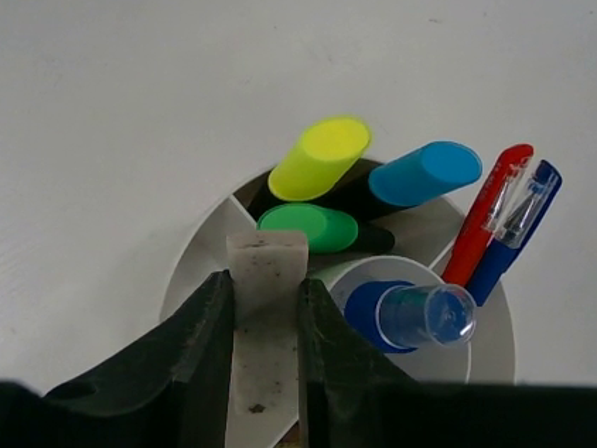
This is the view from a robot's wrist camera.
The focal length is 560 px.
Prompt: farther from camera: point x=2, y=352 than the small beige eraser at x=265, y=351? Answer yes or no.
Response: Yes

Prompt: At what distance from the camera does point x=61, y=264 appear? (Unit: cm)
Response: 24.9 centimetres

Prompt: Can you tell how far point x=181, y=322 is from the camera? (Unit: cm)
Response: 10.6 centimetres

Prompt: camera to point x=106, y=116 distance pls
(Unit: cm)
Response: 26.8 centimetres

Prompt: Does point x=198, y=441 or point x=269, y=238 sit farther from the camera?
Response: Point x=269, y=238

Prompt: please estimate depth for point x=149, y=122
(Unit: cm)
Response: 27.6 centimetres

